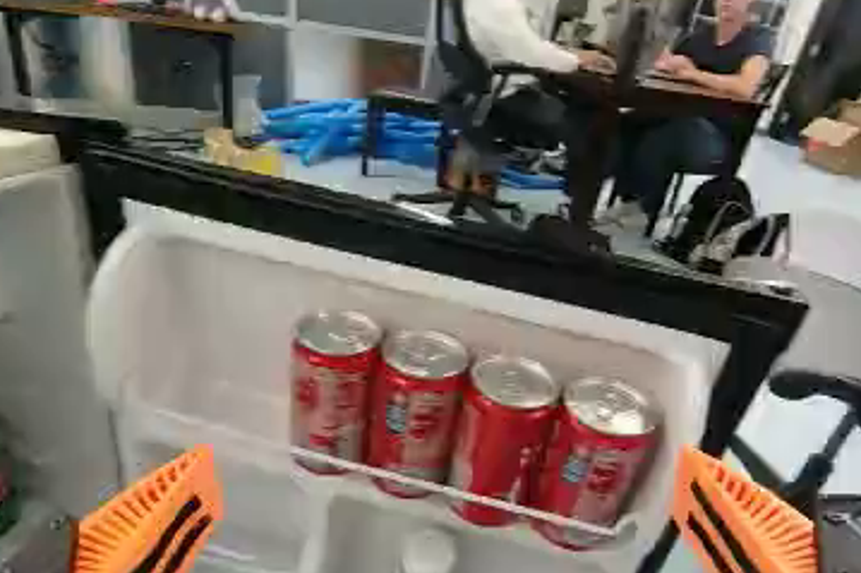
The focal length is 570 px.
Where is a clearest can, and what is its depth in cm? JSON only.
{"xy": [416, 391], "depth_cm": 34.1}
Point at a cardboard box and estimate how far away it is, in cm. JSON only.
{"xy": [859, 140], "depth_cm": 550.2}
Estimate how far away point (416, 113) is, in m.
3.18
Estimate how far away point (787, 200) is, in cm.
430.8
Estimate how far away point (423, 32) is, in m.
3.58
